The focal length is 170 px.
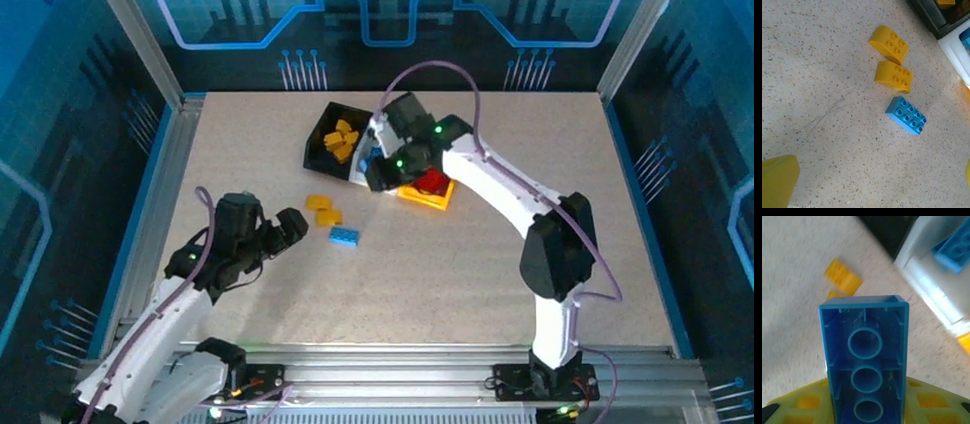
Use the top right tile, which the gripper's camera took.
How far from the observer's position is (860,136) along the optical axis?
23.8 cm

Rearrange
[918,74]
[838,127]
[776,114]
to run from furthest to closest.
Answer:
1. [918,74]
2. [838,127]
3. [776,114]

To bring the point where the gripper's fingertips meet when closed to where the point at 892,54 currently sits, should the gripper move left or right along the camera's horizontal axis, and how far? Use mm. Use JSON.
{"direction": "right", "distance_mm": 30}

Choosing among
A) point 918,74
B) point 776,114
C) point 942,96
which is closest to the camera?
point 776,114

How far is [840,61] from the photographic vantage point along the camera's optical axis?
9.05 inches

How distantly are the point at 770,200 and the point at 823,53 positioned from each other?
7.09 inches

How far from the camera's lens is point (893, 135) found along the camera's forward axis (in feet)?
0.860

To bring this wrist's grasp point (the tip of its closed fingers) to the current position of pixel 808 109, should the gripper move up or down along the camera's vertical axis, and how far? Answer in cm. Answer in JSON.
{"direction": "up", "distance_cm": 2.8}

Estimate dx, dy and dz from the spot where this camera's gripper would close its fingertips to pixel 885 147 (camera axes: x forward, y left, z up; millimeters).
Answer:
(162, -21, -33)

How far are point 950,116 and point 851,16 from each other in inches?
9.96

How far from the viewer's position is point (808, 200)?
0.207 meters

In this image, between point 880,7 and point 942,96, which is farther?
point 942,96

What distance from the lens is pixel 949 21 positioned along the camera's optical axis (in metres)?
0.263

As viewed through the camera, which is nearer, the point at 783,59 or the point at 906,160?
the point at 783,59

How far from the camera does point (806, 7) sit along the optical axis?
0.700ft

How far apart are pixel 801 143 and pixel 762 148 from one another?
1.52 inches

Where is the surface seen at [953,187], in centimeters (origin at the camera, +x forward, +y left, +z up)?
(31.9, -17.4, -16.6)

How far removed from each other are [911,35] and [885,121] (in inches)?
6.14

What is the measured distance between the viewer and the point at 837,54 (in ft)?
0.750

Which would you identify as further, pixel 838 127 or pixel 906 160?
pixel 906 160

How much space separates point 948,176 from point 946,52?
0.767 feet

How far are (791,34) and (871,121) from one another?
15.0 cm

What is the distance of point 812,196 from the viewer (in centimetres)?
20.9

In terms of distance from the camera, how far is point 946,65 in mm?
322

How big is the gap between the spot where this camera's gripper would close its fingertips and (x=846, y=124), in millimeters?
142

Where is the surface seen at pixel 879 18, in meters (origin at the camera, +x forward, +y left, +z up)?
(0.258, -0.021, 0.132)

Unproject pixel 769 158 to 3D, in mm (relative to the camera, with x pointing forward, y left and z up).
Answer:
(192, 105, -59)
